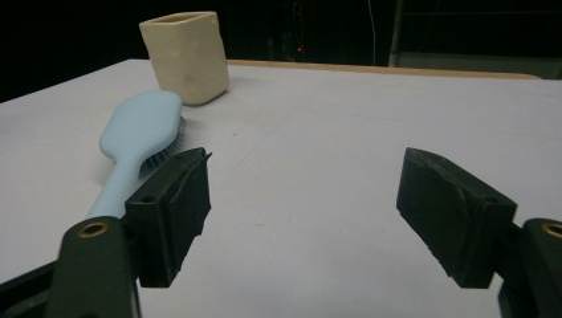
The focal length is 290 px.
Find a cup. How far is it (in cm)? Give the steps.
Position in the image: (182, 40)
Edge pixels: (153, 66), (223, 51)
Size in the image = sqrt((223 - 153)^2 + (66 - 51)^2) = 72 px
Real size: about 9.3 cm
Distance from the camera = focal length * real size / size in the image = 290 * 9.3 / 72 = 37.5 cm
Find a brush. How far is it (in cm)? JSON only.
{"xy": [143, 133], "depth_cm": 25.6}
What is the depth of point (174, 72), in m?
0.365
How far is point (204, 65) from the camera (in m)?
0.371
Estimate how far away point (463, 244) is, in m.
0.072
